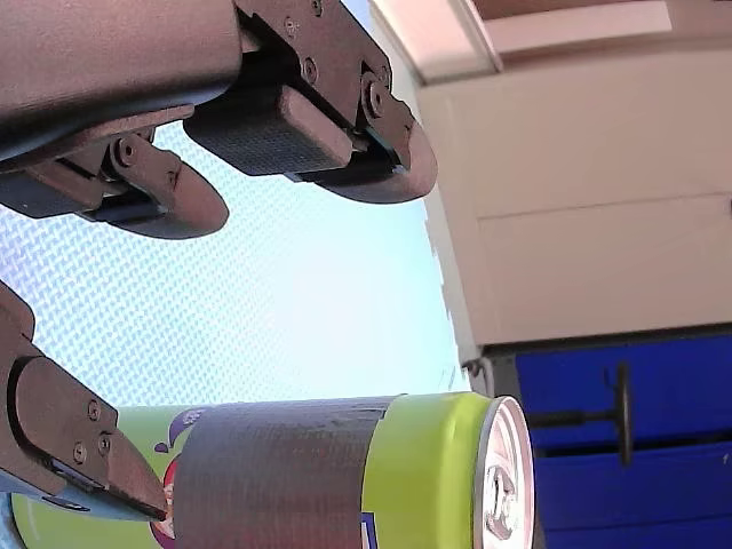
Operator: Give me the range from the camera to the spot at pixel x=689, y=156.
Robot: 6.8 feet
Operator: Which is the far one, the spot at pixel x=572, y=439 or the spot at pixel x=590, y=180?
Robot: The spot at pixel x=572, y=439
Operator: The spot at pixel x=469, y=339: more than 6 feet from the lens or not?
Robot: Yes
Operator: Give me the depth of the spot at pixel x=270, y=474.
Robot: 0.6 feet
Operator: Which one is more in the foreground, the spot at pixel x=480, y=94 or the spot at pixel x=244, y=291?
Robot: The spot at pixel x=244, y=291
Operator: Estimate how far the spot at pixel x=480, y=94 lies from the spot at pixel x=689, y=156 in the physical scene.
Robot: 2.3 feet
